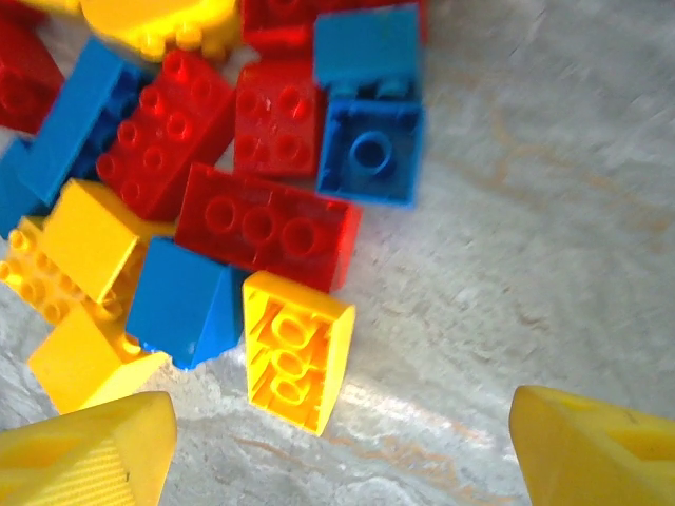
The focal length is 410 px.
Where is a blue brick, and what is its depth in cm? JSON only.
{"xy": [186, 315], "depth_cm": 14.3}
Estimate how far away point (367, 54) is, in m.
0.124
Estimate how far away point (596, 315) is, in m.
0.136
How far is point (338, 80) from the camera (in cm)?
13.0
